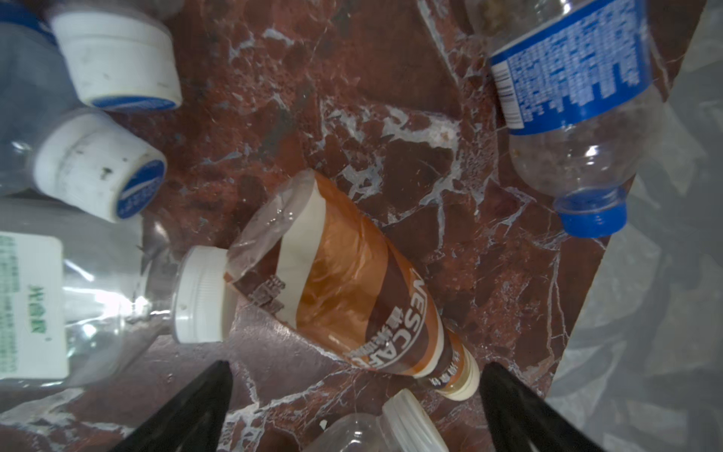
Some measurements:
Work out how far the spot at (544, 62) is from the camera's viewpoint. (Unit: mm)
113 millimetres

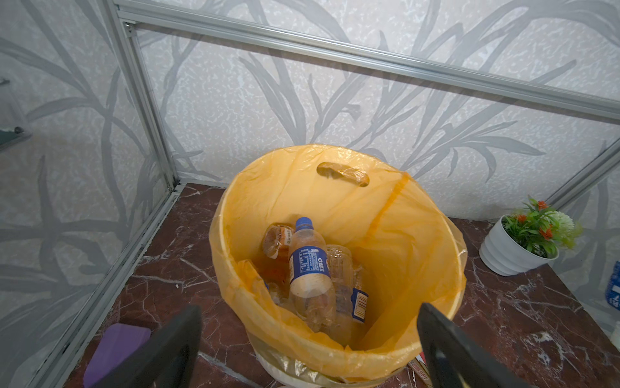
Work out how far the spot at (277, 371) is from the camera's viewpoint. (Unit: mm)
198 millimetres

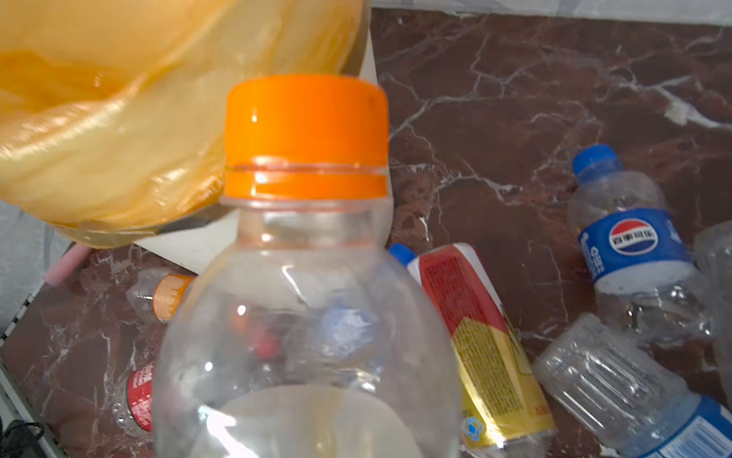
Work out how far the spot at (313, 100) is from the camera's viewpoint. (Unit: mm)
65 millimetres

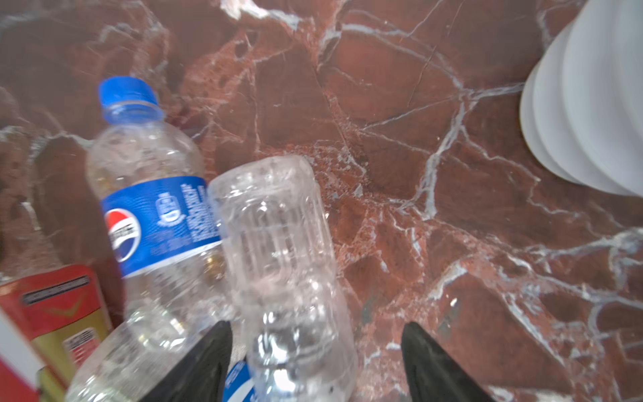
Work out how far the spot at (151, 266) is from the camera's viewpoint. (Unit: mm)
119 millimetres

